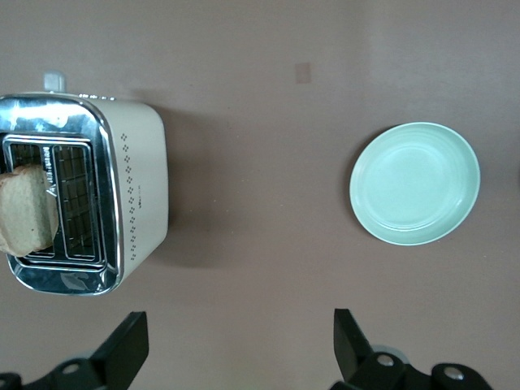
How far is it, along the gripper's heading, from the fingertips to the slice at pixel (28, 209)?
Approx. 20.2 centimeters.
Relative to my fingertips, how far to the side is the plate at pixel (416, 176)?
Right by 25.6 centimeters.
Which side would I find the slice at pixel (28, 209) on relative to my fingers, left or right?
Left.
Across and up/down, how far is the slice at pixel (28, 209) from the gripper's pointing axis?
Left by 26.4 centimeters / up by 3.2 centimeters.
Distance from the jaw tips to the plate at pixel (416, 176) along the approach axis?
Approx. 34.5 centimeters.
